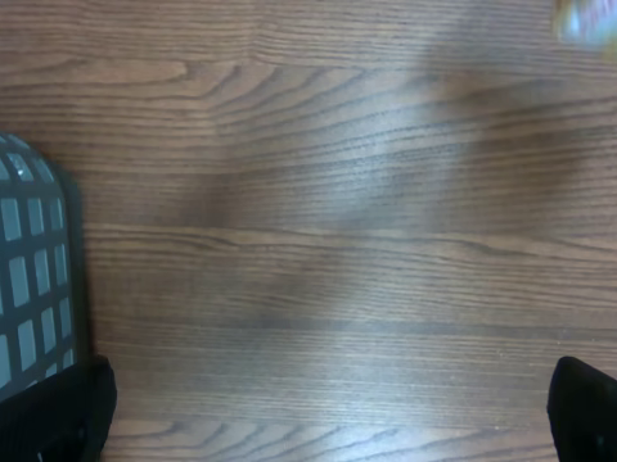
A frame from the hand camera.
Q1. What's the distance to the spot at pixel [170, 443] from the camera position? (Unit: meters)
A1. The depth is 0.345 m.

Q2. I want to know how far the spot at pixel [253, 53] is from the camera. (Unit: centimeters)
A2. Depth: 30.7 cm.

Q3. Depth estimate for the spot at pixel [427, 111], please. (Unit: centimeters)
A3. 30.8 cm.

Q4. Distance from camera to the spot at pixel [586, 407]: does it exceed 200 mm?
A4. No.

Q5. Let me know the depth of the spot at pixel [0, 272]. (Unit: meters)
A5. 0.217 m, roughly.

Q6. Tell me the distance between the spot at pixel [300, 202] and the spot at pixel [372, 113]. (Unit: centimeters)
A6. Straight line: 8.5 cm.

